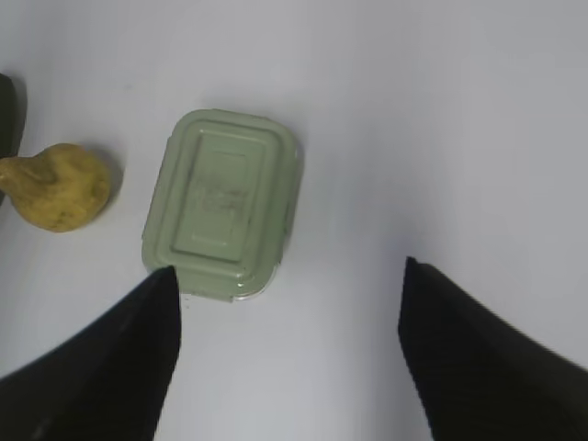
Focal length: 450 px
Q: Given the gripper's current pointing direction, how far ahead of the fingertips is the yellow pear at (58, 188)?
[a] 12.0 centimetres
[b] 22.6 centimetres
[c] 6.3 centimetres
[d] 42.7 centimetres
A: [b] 22.6 centimetres
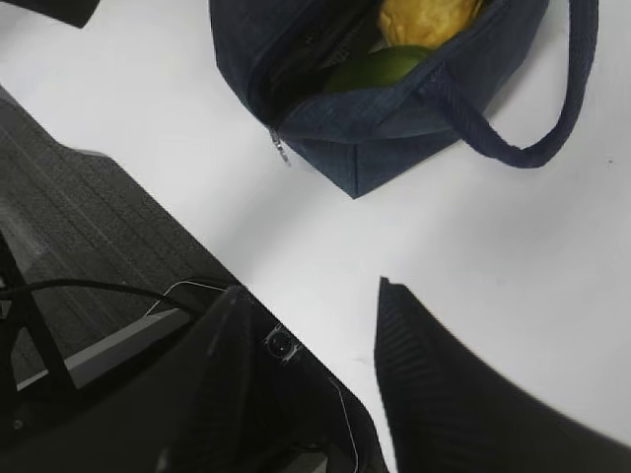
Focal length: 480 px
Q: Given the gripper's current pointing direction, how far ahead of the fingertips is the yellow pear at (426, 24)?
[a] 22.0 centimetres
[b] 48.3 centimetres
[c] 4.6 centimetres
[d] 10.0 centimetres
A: [a] 22.0 centimetres
